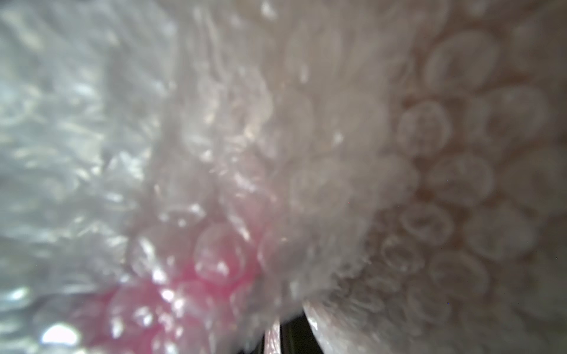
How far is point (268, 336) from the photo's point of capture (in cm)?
8.5

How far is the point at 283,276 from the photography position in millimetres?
74

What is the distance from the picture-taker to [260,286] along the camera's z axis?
73 millimetres

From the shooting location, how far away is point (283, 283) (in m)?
0.074

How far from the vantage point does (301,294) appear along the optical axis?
0.074m

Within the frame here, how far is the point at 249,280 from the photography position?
0.072 metres

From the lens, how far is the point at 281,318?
7.1 centimetres
